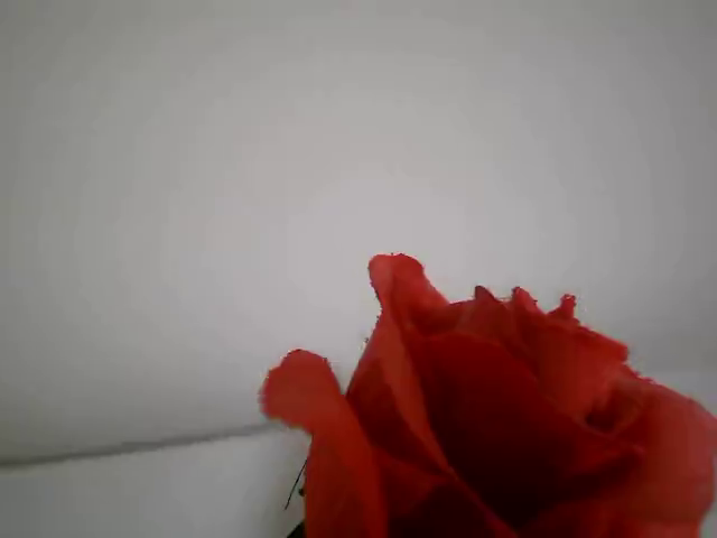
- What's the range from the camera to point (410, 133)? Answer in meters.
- ~0.376 m
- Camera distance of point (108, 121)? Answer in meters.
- ~0.357 m
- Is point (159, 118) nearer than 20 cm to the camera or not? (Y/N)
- N
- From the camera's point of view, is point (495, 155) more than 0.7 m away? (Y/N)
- N
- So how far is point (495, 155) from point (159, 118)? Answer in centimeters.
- ~32.3 cm
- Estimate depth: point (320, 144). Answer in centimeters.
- ~37.4 cm
